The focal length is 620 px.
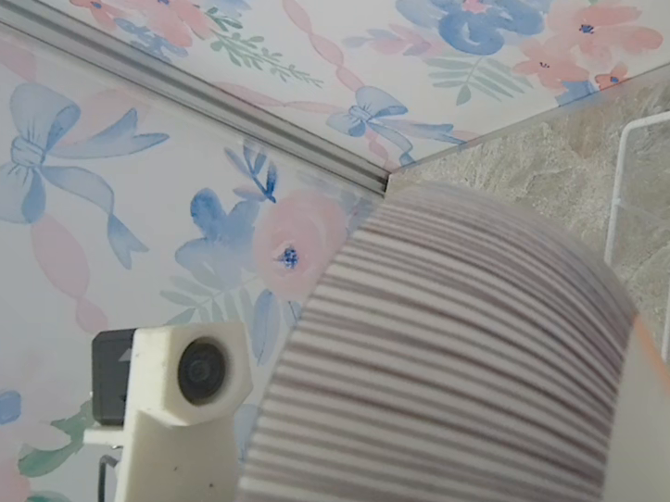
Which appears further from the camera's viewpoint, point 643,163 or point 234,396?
point 643,163

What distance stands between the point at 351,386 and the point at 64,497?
0.736 m

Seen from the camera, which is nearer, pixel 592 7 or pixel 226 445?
pixel 226 445

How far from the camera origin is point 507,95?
0.630 meters

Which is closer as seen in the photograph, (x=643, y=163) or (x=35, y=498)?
(x=643, y=163)

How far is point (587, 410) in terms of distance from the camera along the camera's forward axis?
7.8 centimetres

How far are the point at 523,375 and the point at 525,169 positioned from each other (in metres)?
0.569

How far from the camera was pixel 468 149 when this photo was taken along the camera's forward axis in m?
0.715

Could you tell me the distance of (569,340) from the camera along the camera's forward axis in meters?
0.082

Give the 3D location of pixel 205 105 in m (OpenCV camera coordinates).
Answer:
(-0.149, -0.169, 0.822)

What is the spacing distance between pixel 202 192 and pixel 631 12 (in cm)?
55.2

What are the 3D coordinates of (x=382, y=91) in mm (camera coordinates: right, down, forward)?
(56, -170, 710)

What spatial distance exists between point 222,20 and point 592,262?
64.4cm

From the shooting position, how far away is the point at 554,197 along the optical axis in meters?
0.560

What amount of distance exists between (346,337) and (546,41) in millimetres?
522

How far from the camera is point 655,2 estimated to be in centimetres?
44.1

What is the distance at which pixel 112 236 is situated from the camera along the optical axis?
0.780 metres

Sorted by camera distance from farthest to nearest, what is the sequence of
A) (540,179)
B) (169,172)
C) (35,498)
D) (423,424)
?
(169,172), (35,498), (540,179), (423,424)

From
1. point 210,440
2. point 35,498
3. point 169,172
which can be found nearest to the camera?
point 210,440

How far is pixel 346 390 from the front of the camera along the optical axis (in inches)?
3.10

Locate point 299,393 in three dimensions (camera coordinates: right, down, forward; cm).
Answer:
(-0.3, 1.6, 8.0)

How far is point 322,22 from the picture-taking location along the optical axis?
62.1 centimetres

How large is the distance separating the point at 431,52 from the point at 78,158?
16.22 inches
